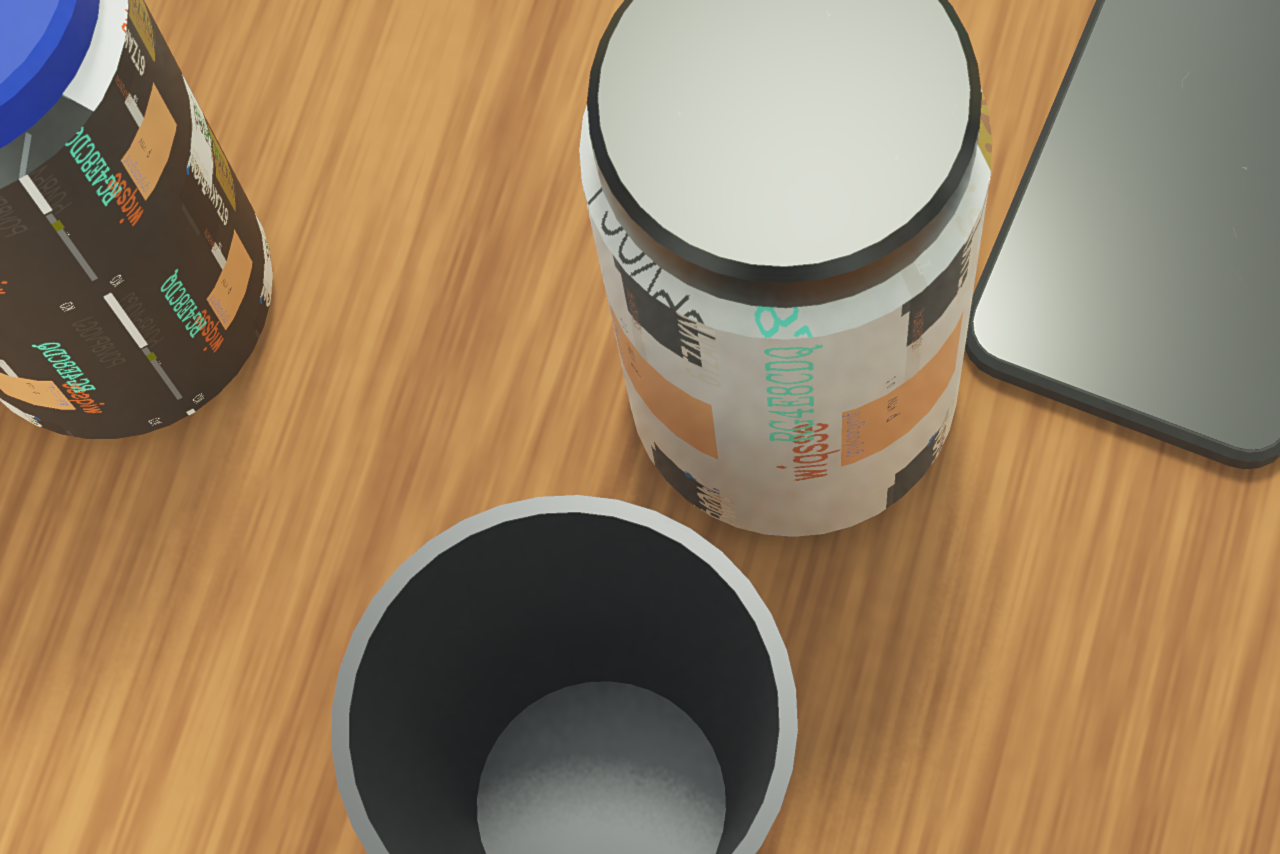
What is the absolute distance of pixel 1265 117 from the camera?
0.553 m

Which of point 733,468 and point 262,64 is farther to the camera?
point 262,64

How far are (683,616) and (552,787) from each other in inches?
2.38

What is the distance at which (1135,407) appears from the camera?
1.755 feet

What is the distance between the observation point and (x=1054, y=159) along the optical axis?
1.814 feet

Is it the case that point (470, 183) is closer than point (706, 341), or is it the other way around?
point (706, 341)

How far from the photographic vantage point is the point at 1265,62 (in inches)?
21.91

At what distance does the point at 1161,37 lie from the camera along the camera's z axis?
560 millimetres

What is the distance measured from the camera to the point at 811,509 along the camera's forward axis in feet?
1.693

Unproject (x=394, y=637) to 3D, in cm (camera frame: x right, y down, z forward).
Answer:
(-4.3, 3.7, 46.1)

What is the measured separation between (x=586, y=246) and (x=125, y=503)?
0.110 metres

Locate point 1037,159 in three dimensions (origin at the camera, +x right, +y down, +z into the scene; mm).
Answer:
(83, -56, 553)

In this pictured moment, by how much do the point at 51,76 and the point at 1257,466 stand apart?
0.831 ft

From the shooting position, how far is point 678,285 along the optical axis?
42.5 cm

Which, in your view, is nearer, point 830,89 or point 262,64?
point 830,89

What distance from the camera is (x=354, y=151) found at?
1.880 feet

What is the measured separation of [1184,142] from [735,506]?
0.409 ft
